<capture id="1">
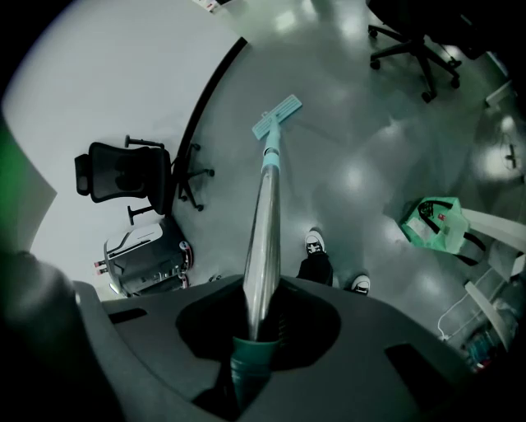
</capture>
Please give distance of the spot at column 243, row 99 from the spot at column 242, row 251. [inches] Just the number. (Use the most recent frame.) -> 50.4
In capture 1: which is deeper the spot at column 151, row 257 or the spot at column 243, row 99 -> spot at column 151, row 257
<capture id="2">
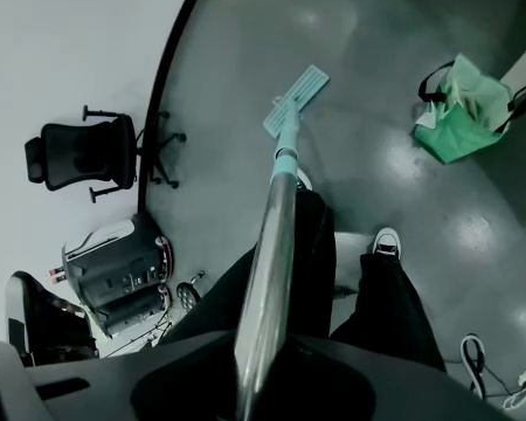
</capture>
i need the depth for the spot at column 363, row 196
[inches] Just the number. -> 26.0
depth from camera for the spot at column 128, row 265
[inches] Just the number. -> 54.0
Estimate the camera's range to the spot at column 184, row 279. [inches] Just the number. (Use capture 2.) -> 65.9
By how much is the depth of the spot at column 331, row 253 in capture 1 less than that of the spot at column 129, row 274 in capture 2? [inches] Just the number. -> 28.6
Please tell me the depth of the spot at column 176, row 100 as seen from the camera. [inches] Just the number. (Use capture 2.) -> 51.6
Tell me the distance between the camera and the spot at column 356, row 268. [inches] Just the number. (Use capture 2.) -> 27.5
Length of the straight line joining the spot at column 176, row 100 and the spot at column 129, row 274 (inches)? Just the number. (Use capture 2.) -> 64.9
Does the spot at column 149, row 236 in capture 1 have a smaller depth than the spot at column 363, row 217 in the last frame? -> no
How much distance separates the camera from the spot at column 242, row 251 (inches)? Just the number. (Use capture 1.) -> 40.6
